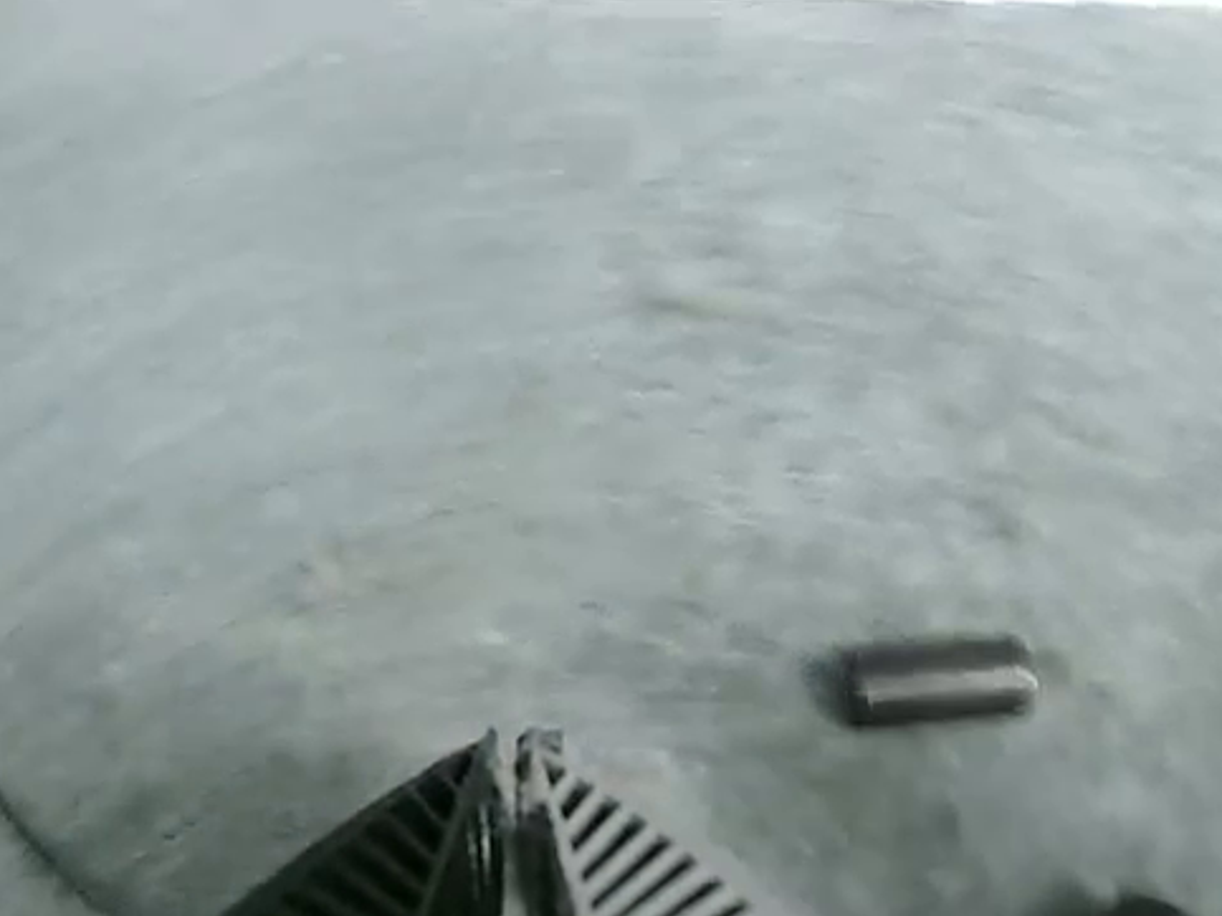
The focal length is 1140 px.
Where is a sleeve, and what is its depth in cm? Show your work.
Position in the image: (934, 679)
Edge pixels: (817, 691), (1033, 669)
Span in the image = √((1033 - 817)² + (691 - 669)²) = 217 px
Actual span ≈ 4.1 cm
Depth = focal length × actual span / span in the image = 1140 × 4.1 / 217 = 21.5 cm
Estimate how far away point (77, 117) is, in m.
0.374
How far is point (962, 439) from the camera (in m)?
0.272
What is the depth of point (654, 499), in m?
0.268
